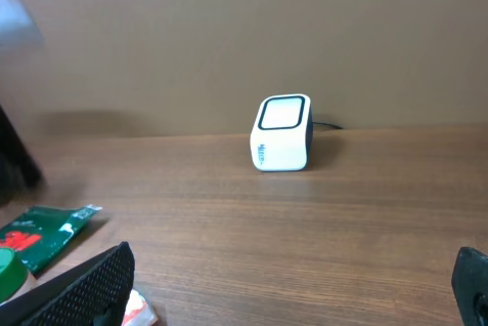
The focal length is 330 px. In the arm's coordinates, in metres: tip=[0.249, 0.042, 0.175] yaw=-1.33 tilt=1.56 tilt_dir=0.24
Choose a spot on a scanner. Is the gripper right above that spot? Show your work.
Scanner: pixel (281, 147)
Going straight down, the gripper lands: below the image
Error right in the image ≈ -0.042 m
Error up in the image ≈ 0.388 m
Image right, in the arm's axes = (cos(yaw), sin(yaw)) = (cos(-1.33), sin(-1.33)) = (0.238, -0.971)
Image up, in the arm's axes = (-sin(yaw), cos(yaw)) = (0.971, 0.238)
Move = error right × image right + error up × image up = -0.042 × (0.238, -0.971) + 0.388 × (0.971, 0.238) = (0.367, 0.133) m
Target = tip + move = (0.249, 0.042) + (0.367, 0.133) = (0.616, 0.175) m
Distance to move = √(0.367² + 0.133²) = 0.390 m
Lined up (within 0.02 m)? 0.390 ≥ 0.02, so no
